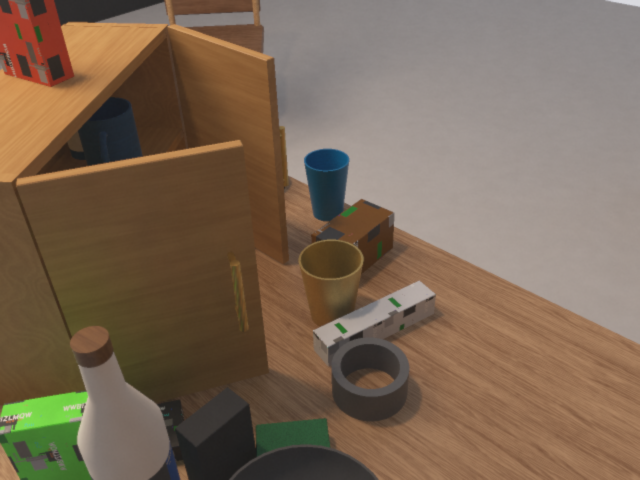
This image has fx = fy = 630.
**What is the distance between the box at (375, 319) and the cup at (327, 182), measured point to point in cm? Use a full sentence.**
The 3D distance between the box at (375, 319) and the cup at (327, 182) comes to 29.8 cm.

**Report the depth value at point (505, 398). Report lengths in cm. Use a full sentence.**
From the viewpoint of this photo, point (505, 398) is 82.2 cm away.

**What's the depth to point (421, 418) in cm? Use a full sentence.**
In this image, the depth of point (421, 418) is roughly 80.0 cm.

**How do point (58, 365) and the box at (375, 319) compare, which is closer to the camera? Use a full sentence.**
Measured from the camera, the closer of point (58, 365) and the box at (375, 319) is point (58, 365).

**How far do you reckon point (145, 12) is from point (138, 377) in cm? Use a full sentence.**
The distance separating point (145, 12) and point (138, 377) is roughly 433.8 cm.

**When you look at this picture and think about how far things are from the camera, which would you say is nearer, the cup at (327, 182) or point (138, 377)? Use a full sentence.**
Of the cup at (327, 182) and point (138, 377), the one in front from the camera's view is point (138, 377).

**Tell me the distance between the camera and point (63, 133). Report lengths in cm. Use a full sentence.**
From the look of it, point (63, 133) is 69.6 cm from the camera.

